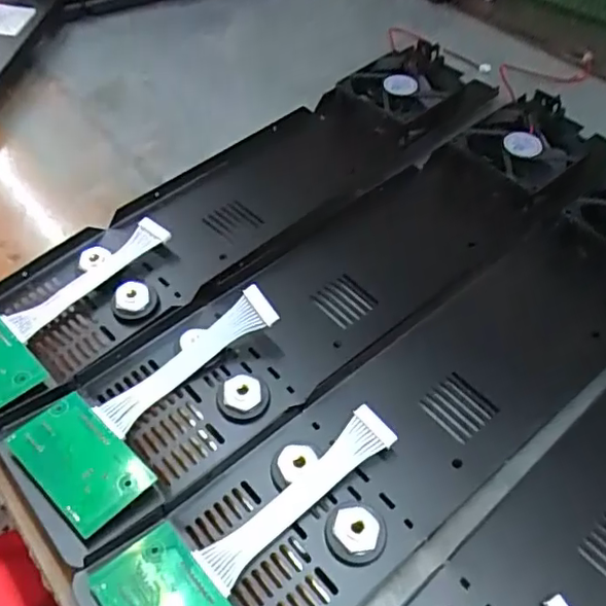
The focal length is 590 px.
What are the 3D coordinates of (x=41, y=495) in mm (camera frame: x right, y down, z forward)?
(-135, 100, 302)

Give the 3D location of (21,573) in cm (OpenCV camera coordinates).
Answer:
(-21.7, 20.8, 44.7)

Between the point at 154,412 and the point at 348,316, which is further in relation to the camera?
the point at 348,316

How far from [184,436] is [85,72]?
0.434 m

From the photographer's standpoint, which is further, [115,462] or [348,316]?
[348,316]

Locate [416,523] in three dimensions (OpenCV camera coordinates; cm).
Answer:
(5.8, 11.2, 30.2)

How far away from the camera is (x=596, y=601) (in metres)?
0.283

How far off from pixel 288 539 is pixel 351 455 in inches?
2.11

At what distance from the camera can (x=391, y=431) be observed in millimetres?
316

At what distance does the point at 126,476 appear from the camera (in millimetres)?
306

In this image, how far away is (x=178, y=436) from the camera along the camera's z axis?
33.2cm

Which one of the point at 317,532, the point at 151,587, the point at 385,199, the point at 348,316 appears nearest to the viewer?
the point at 151,587

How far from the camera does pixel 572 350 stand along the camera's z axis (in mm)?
366

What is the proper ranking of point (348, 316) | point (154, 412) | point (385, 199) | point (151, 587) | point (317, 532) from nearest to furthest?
1. point (151, 587)
2. point (317, 532)
3. point (154, 412)
4. point (348, 316)
5. point (385, 199)

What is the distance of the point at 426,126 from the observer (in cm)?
48.3

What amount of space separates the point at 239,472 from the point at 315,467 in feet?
0.136

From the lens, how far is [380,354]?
36.3 centimetres

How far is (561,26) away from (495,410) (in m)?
0.438

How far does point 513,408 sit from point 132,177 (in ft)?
1.155

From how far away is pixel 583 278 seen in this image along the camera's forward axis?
40.3 cm

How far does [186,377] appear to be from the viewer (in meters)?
0.352

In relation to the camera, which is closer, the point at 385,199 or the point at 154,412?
the point at 154,412

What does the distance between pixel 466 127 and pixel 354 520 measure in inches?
12.71
